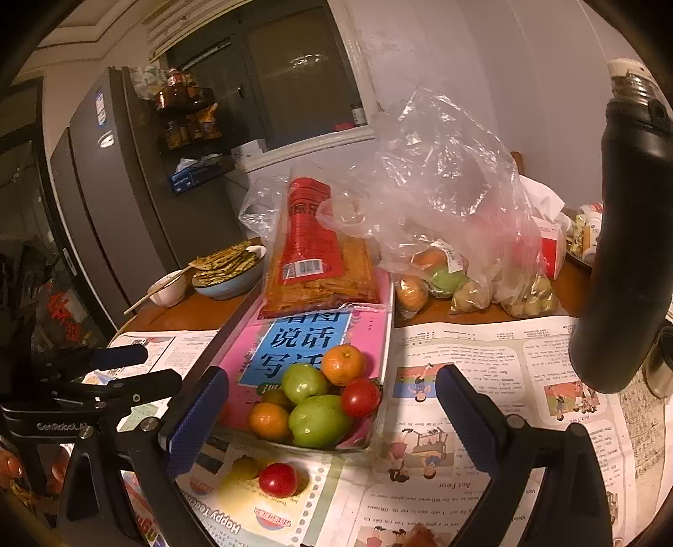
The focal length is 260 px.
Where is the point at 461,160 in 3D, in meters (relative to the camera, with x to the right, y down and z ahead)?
(0.139, -0.146, 0.231)

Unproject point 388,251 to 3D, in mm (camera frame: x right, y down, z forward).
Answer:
(70, -54, 322)

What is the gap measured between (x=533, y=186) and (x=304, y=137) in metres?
1.239

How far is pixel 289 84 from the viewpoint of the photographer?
105.4 cm

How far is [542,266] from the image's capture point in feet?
0.788

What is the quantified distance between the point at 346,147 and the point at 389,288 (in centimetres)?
108.2

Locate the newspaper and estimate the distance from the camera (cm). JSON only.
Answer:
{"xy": [483, 358], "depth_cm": 23.4}

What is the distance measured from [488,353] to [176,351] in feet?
1.530

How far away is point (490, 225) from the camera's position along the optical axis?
21.4 centimetres

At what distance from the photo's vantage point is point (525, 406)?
0.171m

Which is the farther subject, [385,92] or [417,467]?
[385,92]

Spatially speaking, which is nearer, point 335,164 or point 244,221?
point 244,221

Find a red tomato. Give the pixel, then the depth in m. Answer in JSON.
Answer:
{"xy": [277, 480], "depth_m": 0.157}

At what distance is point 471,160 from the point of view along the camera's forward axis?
22.3 cm

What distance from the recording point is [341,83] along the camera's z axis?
101.1 centimetres

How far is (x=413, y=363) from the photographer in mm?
260

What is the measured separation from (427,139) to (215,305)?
0.476 m

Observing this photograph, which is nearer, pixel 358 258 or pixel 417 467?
pixel 417 467

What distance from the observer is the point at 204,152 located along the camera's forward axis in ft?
3.583

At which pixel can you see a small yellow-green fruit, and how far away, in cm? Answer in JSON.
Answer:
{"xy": [245, 467], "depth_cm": 17.7}
